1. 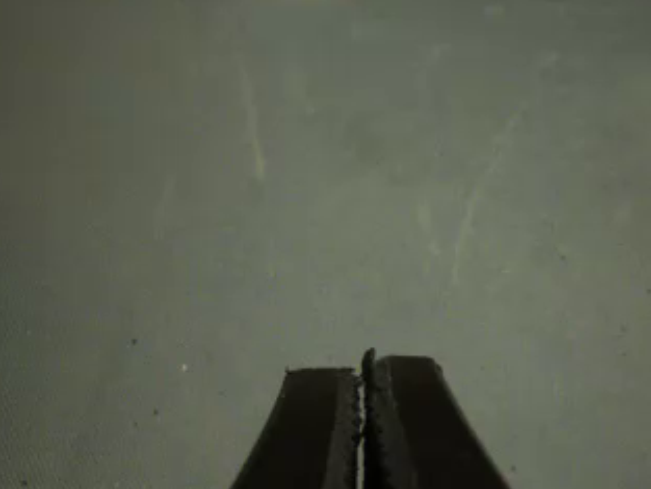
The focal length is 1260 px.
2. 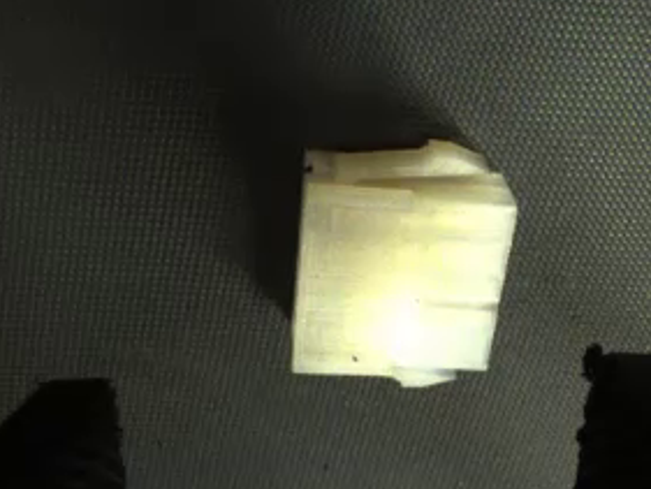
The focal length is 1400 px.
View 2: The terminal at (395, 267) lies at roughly 15.7 cm from the camera.
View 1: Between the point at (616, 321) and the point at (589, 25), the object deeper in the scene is the point at (589, 25).
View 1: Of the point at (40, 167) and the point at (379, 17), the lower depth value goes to the point at (40, 167).
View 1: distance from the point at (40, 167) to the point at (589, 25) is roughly 19.1 cm
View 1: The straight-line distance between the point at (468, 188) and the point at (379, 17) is 6.7 cm.
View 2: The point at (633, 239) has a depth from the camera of 17.1 cm.
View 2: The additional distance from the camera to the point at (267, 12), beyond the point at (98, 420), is 3.8 cm.
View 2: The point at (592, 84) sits 16.0 cm from the camera.
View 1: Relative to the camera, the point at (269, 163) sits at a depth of 32.8 cm.
